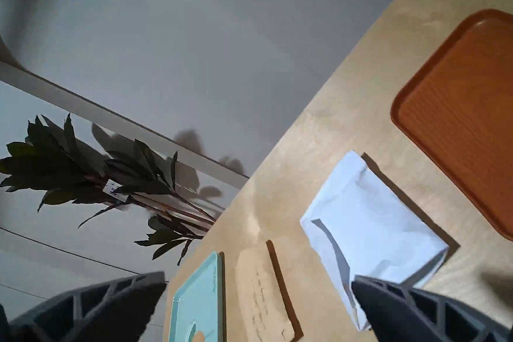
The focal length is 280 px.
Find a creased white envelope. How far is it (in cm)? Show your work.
Location: (361, 231)
Endpoints: (328, 275), (402, 202)
Span in the image = √((402 - 328)² + (275 - 202)²) = 104 px
Physical span ≈ 10.7 cm
Distance = focal length · physical span / span in the image = 280 · 10.7 / 104 = 28.8 cm
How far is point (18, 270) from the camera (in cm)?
193.1
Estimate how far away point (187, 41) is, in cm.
138.5
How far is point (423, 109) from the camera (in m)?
0.30
